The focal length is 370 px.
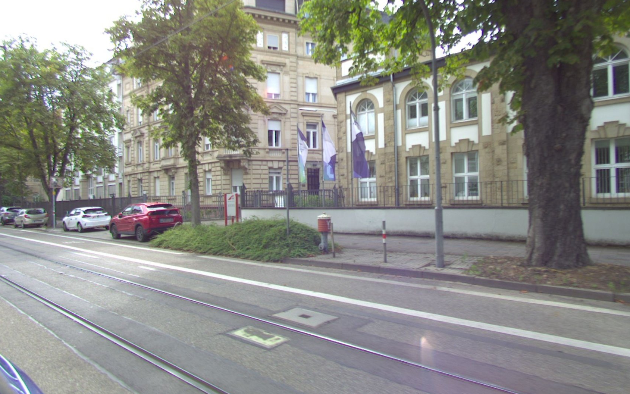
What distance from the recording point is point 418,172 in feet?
63.5

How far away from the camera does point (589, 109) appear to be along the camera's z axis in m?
6.28

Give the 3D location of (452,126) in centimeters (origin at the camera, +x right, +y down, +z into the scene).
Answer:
(666, -331, 1800)

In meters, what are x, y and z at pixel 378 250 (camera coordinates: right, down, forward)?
(1.80, 1.47, 10.55)

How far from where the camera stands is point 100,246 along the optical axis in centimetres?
1556

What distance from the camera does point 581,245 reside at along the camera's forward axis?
6490mm

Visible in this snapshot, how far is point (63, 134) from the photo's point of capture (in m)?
24.0

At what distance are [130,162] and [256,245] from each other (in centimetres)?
3523

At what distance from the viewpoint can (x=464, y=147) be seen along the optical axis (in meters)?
17.6

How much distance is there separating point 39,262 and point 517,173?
58.3ft

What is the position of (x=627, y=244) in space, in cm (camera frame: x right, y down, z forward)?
(773, 114, 918)

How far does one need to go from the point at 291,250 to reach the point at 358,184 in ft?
39.7

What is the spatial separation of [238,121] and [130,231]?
674 cm

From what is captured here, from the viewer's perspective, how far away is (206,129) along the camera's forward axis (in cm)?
1418

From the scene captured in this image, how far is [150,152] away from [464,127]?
31.5 meters

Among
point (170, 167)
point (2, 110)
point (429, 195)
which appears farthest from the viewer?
point (170, 167)

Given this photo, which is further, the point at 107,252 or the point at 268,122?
the point at 268,122

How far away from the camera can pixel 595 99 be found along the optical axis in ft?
20.8

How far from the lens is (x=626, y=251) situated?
8587 mm

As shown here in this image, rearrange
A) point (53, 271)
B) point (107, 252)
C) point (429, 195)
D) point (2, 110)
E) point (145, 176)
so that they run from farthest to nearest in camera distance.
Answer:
1. point (145, 176)
2. point (2, 110)
3. point (429, 195)
4. point (107, 252)
5. point (53, 271)

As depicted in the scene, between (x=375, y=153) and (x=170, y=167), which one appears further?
(x=170, y=167)

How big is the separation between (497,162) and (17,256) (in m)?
18.7

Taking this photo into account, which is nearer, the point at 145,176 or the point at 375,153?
the point at 375,153
